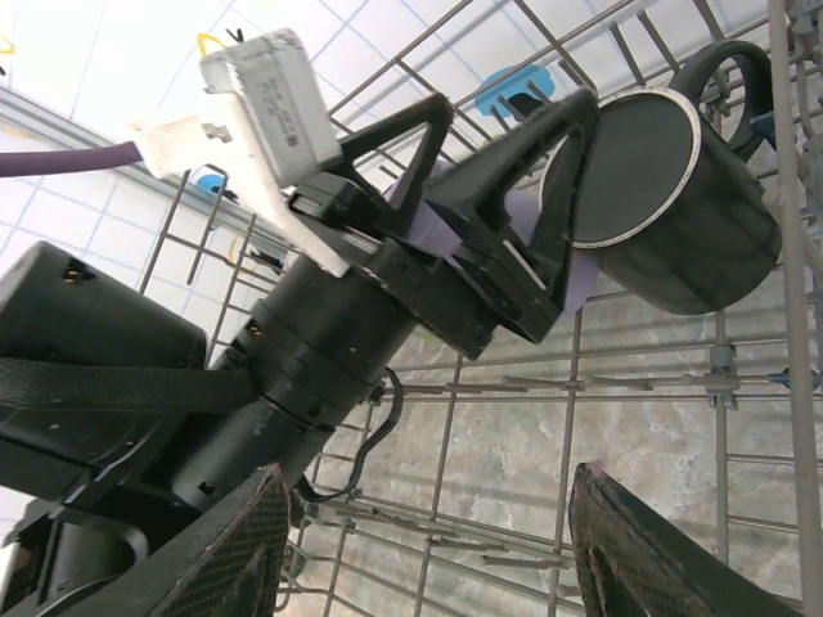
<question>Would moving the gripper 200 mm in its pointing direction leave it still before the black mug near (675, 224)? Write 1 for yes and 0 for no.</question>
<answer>0</answer>
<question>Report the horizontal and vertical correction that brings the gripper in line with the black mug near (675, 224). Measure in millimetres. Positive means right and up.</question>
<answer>+103, +14</answer>
